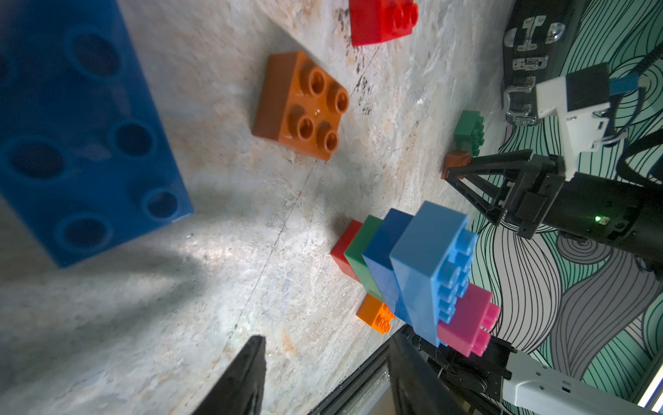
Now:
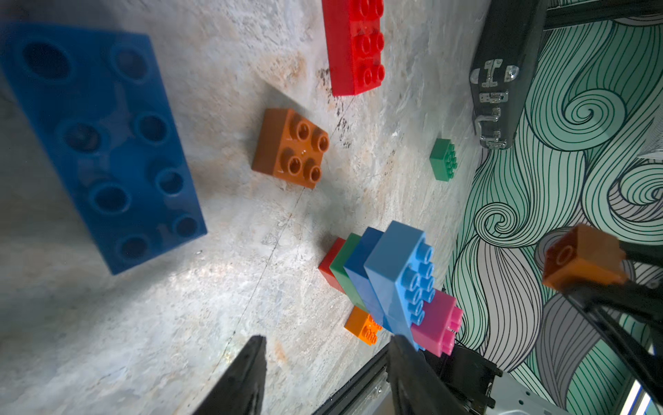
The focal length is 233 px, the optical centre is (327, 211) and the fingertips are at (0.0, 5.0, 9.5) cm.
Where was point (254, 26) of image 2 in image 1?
out of view
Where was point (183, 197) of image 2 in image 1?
[155, 163]
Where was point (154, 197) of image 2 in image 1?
[106, 158]
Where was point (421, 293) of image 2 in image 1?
[456, 289]
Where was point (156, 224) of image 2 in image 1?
[116, 199]
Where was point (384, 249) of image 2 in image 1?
[416, 237]
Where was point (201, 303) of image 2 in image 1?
[194, 295]
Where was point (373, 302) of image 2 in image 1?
[394, 294]
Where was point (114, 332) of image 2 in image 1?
[85, 333]
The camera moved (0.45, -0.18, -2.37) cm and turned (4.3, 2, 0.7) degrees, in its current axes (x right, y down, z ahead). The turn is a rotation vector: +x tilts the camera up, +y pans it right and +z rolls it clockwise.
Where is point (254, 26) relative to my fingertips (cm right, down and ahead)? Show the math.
Match in image 1: out of view, so can't triangulate
Depth ≈ 11.0 cm
Right of the camera ≈ -3.5 cm
Down from the camera ≈ -8.2 cm
Offset = (right, down, depth) − fingertips = (-3.5, -8.2, 11.0) − (0.0, 5.0, 9.5) = (-3.5, -13.2, 1.5) cm
Between the fingers? no
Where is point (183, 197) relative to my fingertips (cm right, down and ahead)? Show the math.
Match in image 1: (155, 163)
Lens distortion: small
With the camera's turn undone = (155, 163) rotated by (-4.3, -2, -0.7) degrees = (144, 182)
Disparity in x = 144 − 183 = -39 px
Pixels from centre = 144 − 327 = -183 px
Depth = (focal length × move right − pixels from centre × move ahead) ÷ disparity = (233 × 0.45 − (-183) × (-2.37)) ÷ (-39) = (104.85 − 433.71) ÷ (-39) = -328.86 ÷ (-39) = 8.4 cm
Right of the camera = (x − centre x) × depth ÷ focal length = (183 − 327) × 8.4 ÷ 233 = -5.2 cm
Down from the camera = (y − centre y) × depth ÷ focal length = (197 − 211) × 8.4 ÷ 233 = -0.5 cm
Offset = (right, down, depth) − fingertips = (-5.2, -0.5, 8.4) − (0.0, 5.0, 9.5) = (-5.2, -5.5, -1.1) cm
Between the fingers? no
